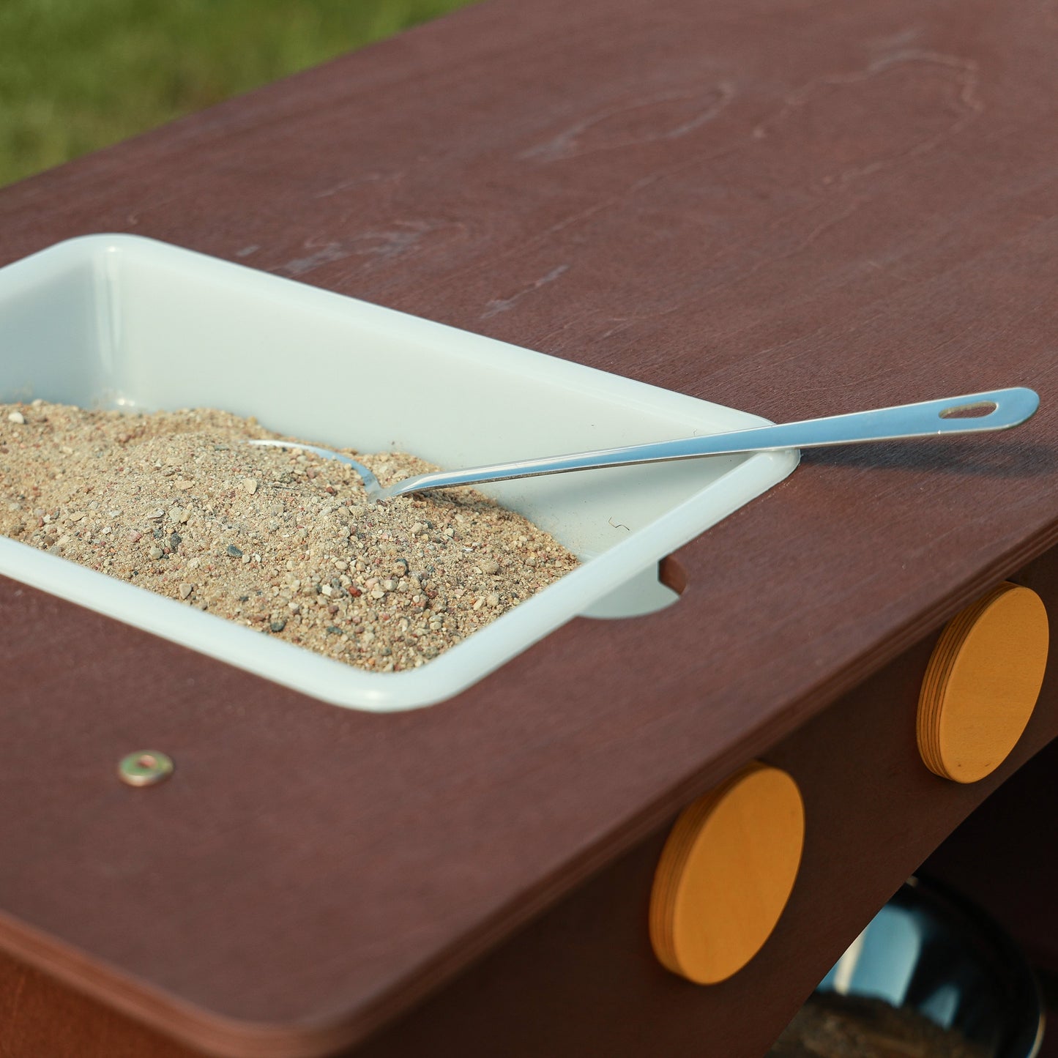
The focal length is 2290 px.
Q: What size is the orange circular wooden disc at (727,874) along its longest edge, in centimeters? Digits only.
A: 6.9
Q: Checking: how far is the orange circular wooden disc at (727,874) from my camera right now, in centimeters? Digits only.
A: 69.5
